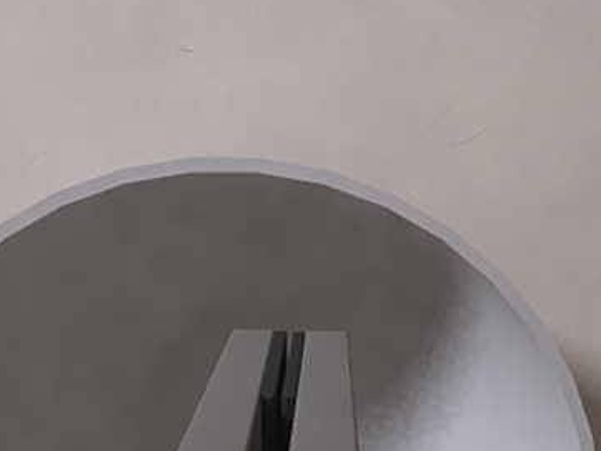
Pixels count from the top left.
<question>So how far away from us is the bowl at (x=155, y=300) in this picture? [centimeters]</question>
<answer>Its depth is about 21.0 cm.</answer>
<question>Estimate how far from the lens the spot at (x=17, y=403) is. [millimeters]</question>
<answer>About 199 mm.</answer>
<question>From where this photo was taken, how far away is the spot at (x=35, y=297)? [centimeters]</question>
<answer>I'd say 18.6 cm.</answer>
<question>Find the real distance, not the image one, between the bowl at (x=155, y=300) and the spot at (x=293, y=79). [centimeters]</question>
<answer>About 7.4 cm apart.</answer>
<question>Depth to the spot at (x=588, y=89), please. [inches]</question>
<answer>8.0 in from the camera.</answer>
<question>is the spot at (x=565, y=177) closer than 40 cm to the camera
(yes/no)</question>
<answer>yes</answer>
